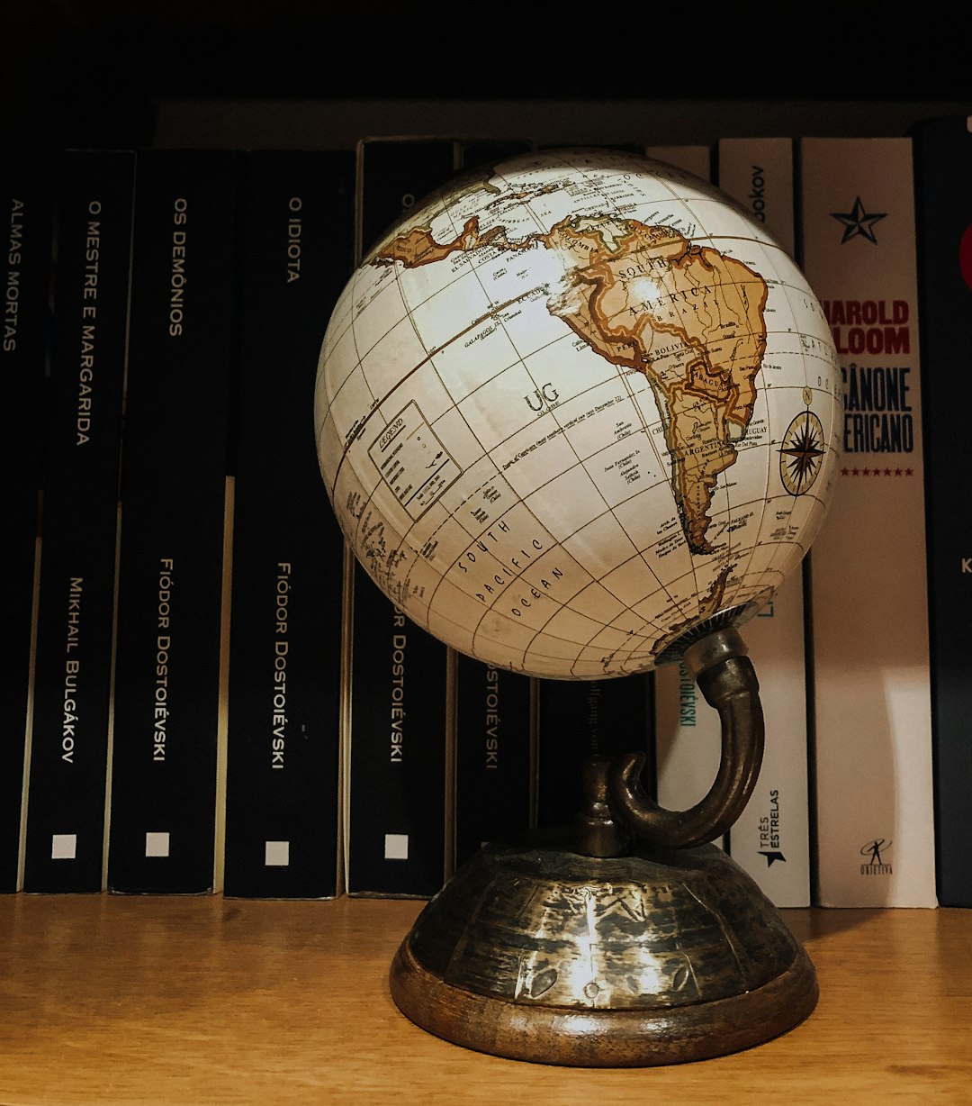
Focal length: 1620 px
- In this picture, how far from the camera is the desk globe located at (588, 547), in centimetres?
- about 38.1 cm
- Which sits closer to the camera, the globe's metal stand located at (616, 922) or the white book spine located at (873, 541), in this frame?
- the globe's metal stand
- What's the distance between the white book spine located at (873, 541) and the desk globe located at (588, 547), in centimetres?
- about 13.9 cm
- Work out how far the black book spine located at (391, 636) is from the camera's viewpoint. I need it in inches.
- about 19.3 in
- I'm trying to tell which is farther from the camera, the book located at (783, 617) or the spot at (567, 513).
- the book located at (783, 617)
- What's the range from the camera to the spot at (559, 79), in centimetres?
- about 53.7 cm
